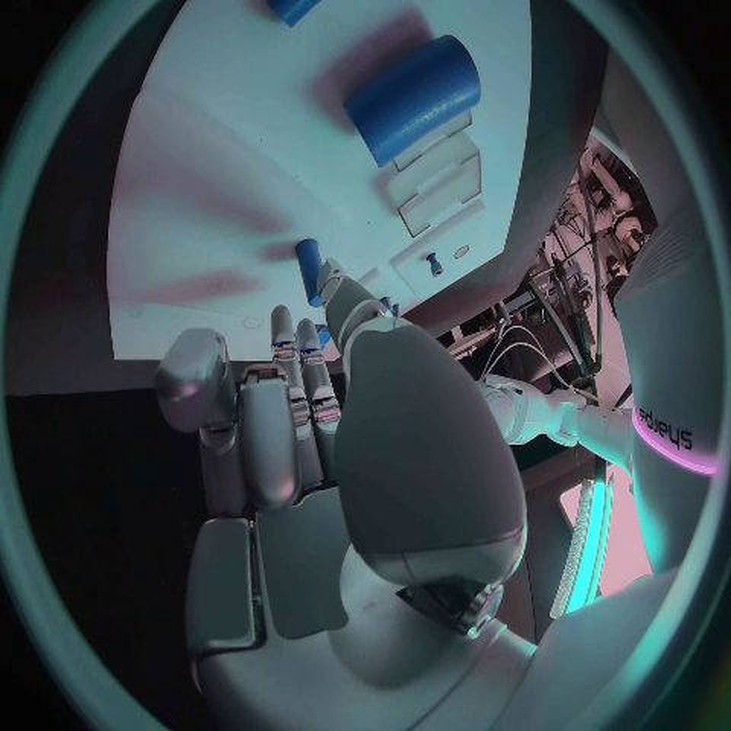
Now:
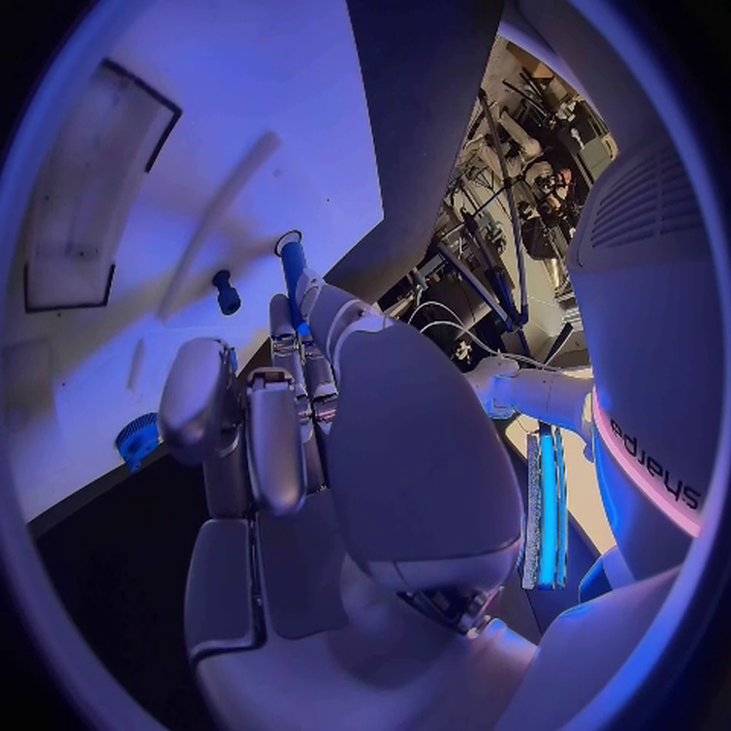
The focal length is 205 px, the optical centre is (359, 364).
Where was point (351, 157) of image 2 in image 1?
[501, 215]
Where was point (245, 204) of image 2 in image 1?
[459, 225]
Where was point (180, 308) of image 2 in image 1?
[404, 261]
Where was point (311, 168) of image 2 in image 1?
[485, 217]
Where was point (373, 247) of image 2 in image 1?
[489, 270]
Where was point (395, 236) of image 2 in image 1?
[503, 266]
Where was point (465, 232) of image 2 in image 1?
[553, 276]
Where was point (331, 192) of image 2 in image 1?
[486, 230]
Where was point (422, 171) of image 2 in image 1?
[531, 225]
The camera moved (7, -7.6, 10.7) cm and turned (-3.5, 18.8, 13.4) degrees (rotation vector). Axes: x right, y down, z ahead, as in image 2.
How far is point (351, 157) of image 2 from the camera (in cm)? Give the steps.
In image 1: (501, 215)
Lens distortion: too large to triangulate
Depth ≈ 11.0 cm
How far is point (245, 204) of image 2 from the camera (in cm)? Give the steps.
In image 1: (459, 225)
Lens distortion: too large to triangulate
Depth ≈ 8.5 cm
